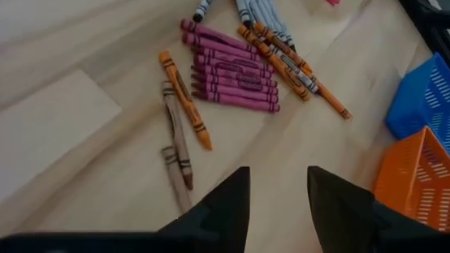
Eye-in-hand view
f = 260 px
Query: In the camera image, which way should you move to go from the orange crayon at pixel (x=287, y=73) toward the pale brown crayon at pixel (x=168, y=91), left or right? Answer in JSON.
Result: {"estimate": "left"}
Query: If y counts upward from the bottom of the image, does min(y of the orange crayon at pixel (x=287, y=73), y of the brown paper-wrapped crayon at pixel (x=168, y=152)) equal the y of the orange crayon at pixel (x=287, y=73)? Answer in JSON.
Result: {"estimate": "no"}
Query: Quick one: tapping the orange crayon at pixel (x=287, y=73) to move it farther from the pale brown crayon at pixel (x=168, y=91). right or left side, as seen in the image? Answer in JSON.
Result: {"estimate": "left"}
